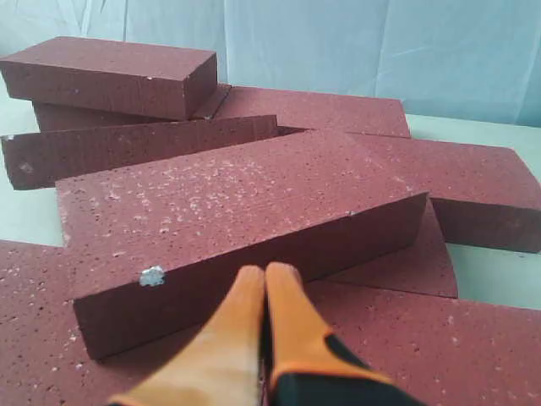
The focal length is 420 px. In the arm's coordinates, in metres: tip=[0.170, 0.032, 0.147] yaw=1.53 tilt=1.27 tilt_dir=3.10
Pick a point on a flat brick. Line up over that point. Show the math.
Flat brick: pixel (456, 347)
Spot straight below the gripper: below the picture
Gap right in the picture: about 0.116 m
Gap up in the picture: about 0.065 m
Picture right, in the arm's axes = (cos(yaw), sin(yaw)) = (cos(1.53), sin(1.53)) = (0.041, 0.999)
Picture up, in the arm's axes = (-sin(yaw), cos(yaw)) = (-0.999, 0.041)
Move = gap right * picture right + gap up * picture up = 0.116 * (0.041, 0.999) + 0.065 * (-0.999, 0.041) = (-0.060, 0.119) m
Target = tip + move = (0.170, 0.032) + (-0.060, 0.119) = (0.110, 0.151) m
Length of the move = sqrt((-0.060)^2 + 0.119^2) = 0.133 m
Lined up before moving (within 0.02 m)? 0.133 >= 0.02, so no
